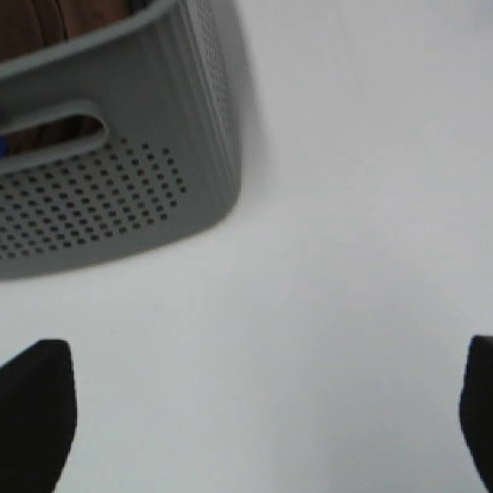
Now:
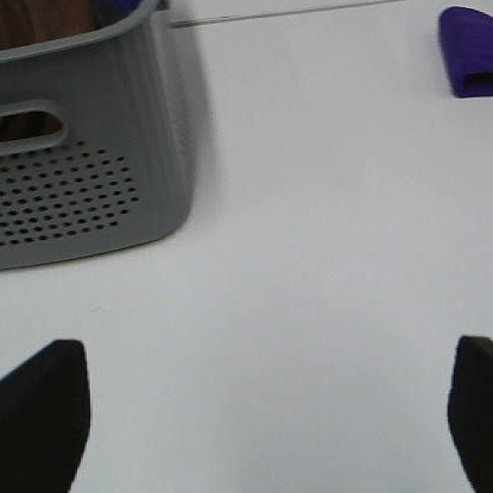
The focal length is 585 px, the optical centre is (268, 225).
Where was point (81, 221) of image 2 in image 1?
[130, 218]
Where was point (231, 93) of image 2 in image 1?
[271, 51]
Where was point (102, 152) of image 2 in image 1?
[146, 147]
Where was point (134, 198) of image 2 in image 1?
[183, 189]
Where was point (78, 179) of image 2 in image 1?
[124, 177]
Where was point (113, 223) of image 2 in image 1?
[163, 217]
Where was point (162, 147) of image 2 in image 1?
[209, 132]
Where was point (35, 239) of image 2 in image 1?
[86, 240]
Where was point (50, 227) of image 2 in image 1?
[100, 227]
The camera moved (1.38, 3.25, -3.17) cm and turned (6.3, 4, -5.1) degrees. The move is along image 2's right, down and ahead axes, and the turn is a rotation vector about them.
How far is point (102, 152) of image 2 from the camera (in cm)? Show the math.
Match in image 1: (146, 147)
Lens distortion: small
Corrected for the turn = (146, 147) rotated by (-6.3, -4, 5.1) degrees = (109, 199)
Disparity in y = 199 - 152 = 47 px
Pixels from centre = 199 - 225 = -26 px
Depth = (focal length × move down - pixels from centre × move ahead) / disparity = (585 × 3.25 - (-26) × (-3.17)) / 47 = (1901.25 - 82.42) / 47 = 1818.83 / 47 = 38.7 cm
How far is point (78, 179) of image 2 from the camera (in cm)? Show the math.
Match in image 1: (124, 177)
Lens distortion: small
Corrected for the turn = (124, 177) rotated by (-6.3, -4, 5.1) degrees = (83, 226)
Disparity in y = 226 - 179 = 47 px
Pixels from centre = 226 - 225 = 1 px
Depth = (focal length × move down - pixels from centre × move ahead) / disparity = (585 × 3.25 - 1 × (-3.17)) / 47 = (1901.25 - (-3.17)) / 47 = 1904.42 / 47 = 40.5 cm
